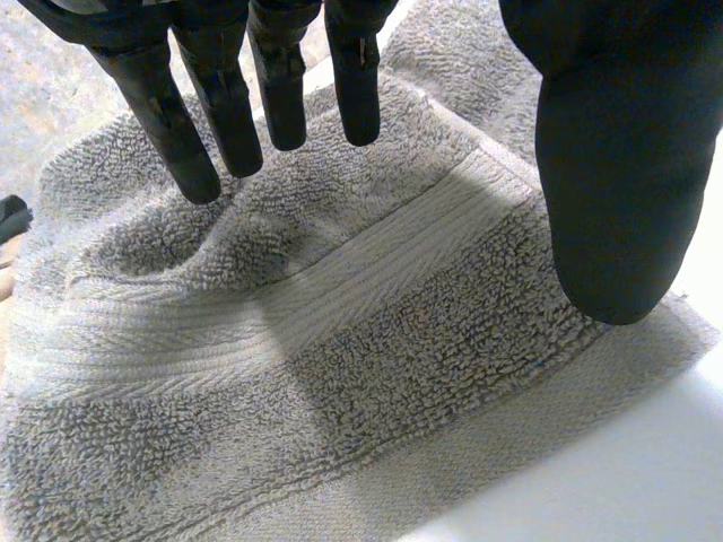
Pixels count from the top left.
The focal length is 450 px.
### In this photo, does the surface at (26, 97) lie less than 35cm from the point the shot was taken from? Answer in JSON.
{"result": false}

### Find out if the surface at (69, 47) is farther than 30cm from the camera
Answer in JSON.
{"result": true}

### Checking: how far is the surface at (51, 85) from my camera right now? Report lengths in cm. Answer in JSON.
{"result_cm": 56.9}

### Give an estimate of the distance between the surface at (26, 97) and the surface at (69, 47). Report lengths in cm. Answer in JSON.
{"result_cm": 8.4}

